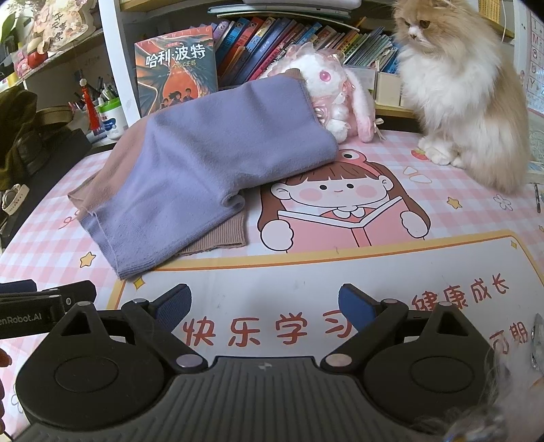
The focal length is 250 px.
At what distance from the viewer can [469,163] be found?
311mm

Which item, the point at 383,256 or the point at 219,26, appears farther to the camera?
the point at 219,26

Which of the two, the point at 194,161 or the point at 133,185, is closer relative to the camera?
the point at 194,161

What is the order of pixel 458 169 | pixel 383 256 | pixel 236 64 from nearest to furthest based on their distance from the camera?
pixel 383 256, pixel 458 169, pixel 236 64

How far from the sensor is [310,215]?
0.283 m

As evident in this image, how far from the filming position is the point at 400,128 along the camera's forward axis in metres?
0.469

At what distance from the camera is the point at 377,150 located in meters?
0.393

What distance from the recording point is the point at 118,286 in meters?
0.226

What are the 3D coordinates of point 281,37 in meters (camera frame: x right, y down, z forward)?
(0.035, -0.394, 0.420)

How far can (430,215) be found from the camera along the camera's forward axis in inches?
10.52

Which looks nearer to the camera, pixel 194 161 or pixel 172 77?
pixel 194 161

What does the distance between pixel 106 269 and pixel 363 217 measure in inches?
11.69

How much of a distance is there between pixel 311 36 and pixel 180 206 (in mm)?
445

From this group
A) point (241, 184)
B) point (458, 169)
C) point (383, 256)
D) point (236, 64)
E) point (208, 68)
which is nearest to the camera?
point (383, 256)

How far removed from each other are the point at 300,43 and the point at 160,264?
1.618 feet

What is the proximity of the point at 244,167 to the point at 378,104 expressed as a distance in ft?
1.260

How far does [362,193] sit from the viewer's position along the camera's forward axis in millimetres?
305

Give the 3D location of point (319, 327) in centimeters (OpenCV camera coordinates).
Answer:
(4.3, 7.8, 18.5)

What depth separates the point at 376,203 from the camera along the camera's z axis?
0.290 metres

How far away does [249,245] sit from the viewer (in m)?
0.255

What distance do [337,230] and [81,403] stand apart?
0.260 metres

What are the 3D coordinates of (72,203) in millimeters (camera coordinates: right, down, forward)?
(-343, -43, 358)

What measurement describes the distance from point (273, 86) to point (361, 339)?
1.265ft
